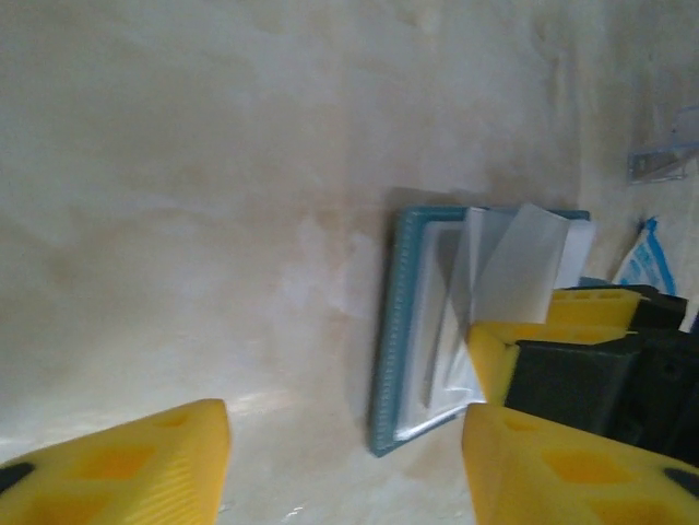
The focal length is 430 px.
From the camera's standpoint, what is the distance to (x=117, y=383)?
11.3cm

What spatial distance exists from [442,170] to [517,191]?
5.8 centimetres

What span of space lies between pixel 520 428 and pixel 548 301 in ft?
0.45

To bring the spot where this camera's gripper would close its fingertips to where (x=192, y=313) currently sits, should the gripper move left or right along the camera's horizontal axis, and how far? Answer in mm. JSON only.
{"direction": "left", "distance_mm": 43}

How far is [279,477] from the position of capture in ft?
0.50

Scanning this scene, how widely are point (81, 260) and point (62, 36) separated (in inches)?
1.96

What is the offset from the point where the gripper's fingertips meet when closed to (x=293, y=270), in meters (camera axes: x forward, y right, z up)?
(0.047, -0.017, 0.033)

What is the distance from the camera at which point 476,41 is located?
0.17m

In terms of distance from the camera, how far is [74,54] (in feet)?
0.31

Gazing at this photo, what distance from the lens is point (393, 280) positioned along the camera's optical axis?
159 millimetres

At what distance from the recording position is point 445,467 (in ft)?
0.72

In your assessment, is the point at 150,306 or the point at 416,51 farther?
the point at 416,51

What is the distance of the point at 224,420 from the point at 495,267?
0.468ft

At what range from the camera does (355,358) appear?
165mm

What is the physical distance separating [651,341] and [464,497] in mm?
146

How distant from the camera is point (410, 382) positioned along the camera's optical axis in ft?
0.57

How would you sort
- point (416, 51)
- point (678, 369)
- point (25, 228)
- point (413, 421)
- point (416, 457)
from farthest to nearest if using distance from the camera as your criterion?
point (416, 457), point (413, 421), point (416, 51), point (678, 369), point (25, 228)

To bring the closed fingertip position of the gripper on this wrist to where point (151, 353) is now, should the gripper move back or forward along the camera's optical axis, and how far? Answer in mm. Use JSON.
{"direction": "forward", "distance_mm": 24}

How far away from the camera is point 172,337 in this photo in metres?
0.12

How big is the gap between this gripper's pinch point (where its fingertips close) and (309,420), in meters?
0.07

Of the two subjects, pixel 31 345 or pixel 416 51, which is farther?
pixel 416 51

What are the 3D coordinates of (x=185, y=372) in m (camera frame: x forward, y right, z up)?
(0.124, -0.046, -0.031)

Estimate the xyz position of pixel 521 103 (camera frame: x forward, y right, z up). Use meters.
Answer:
(0.198, 0.083, 0.076)

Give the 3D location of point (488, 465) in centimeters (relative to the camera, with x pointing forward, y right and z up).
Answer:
(7.9, 2.7, -3.7)

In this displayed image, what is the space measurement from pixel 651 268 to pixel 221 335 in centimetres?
34.9

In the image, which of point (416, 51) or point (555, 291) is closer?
point (416, 51)

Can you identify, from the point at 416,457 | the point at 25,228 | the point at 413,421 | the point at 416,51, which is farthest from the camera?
the point at 416,457
